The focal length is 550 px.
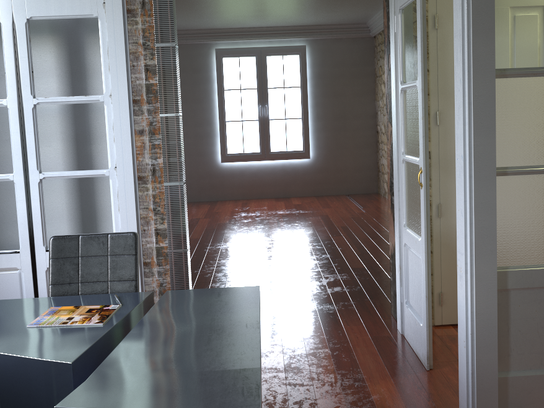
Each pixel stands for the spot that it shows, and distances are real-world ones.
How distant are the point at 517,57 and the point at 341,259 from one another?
3431 millimetres

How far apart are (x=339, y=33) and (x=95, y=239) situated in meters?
7.67

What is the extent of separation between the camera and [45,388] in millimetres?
1942

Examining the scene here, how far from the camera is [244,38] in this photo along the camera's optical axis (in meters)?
9.36

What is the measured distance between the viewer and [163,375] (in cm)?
176

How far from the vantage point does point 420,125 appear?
2942 mm

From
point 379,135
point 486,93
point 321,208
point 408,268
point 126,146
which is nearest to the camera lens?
point 486,93

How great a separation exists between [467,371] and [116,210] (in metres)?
2.06

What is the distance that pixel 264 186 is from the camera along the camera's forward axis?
9.86m

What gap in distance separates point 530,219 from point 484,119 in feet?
1.74

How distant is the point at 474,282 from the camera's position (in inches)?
93.7

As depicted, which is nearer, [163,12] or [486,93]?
[486,93]

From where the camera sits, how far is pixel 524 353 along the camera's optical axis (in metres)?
2.56

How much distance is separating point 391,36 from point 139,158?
5.69 feet

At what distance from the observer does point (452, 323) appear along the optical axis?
373 cm

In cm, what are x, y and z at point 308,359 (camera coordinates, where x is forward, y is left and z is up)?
(335, -22, -92)

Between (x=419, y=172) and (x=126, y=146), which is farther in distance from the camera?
(x=126, y=146)

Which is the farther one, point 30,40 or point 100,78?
point 100,78

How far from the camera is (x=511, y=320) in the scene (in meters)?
2.53

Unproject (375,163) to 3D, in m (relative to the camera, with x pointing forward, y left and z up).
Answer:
(9.85, -1.86, 0.73)

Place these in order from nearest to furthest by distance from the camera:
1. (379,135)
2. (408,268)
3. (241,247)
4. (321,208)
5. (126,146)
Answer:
(126,146) < (408,268) < (241,247) < (321,208) < (379,135)

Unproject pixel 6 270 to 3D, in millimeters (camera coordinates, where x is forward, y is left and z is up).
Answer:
(3306, 1569, -387)

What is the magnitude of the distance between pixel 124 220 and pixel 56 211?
64 centimetres
